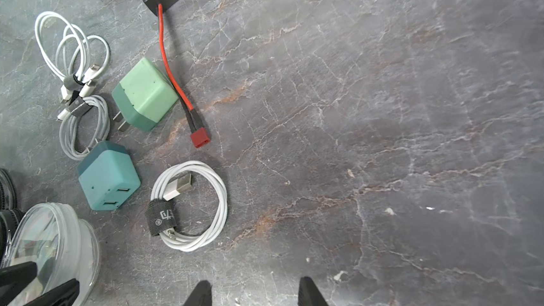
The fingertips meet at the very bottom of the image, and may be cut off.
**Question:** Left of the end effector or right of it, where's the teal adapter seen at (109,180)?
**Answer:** left

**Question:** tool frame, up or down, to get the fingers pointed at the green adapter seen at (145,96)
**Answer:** up

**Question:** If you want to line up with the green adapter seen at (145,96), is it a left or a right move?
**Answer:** left

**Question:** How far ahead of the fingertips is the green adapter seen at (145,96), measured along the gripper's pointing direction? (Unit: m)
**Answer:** 0.124

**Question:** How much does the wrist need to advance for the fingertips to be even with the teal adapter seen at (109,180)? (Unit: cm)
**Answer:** 9.6

